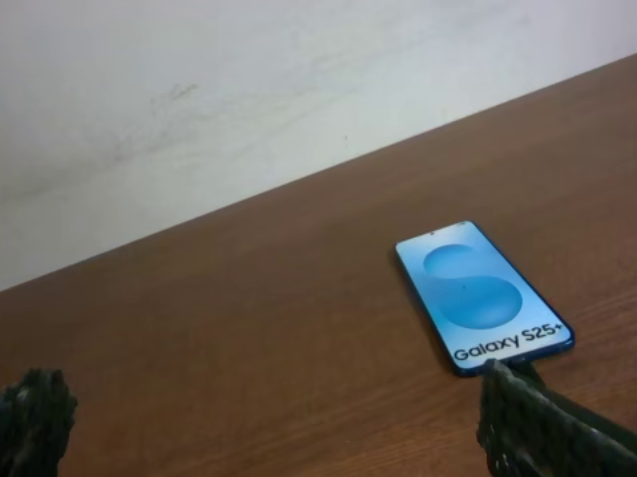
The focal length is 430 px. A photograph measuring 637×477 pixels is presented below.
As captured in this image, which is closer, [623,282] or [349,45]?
[623,282]

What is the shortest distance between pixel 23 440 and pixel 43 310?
55.8 cm

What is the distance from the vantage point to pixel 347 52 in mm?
565

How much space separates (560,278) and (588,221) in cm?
7.8

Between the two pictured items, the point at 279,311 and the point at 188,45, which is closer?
the point at 279,311

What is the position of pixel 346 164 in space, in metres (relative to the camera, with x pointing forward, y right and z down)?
(0.627, 0.038, -0.107)

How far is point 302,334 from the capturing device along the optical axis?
363mm

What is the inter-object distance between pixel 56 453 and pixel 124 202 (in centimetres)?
57.0

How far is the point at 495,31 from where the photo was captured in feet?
1.933

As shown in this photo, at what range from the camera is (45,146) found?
54.3 cm

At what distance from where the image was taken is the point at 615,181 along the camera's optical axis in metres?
0.413

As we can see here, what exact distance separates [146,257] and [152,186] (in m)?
0.102

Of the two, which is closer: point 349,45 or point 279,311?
point 279,311

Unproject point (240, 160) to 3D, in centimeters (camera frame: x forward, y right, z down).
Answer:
(60.4, -11.2, -11.1)

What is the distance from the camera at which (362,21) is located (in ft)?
1.810

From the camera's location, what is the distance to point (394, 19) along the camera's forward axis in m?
0.558

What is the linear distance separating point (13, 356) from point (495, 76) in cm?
71.1

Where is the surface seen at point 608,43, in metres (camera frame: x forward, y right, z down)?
(0.628, 0.397, -0.269)

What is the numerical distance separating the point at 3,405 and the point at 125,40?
54.7cm

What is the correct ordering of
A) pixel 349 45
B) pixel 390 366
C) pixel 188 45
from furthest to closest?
pixel 349 45 > pixel 188 45 > pixel 390 366

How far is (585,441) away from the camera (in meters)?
0.070

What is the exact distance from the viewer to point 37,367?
1.412ft

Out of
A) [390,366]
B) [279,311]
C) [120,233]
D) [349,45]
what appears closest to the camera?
[390,366]
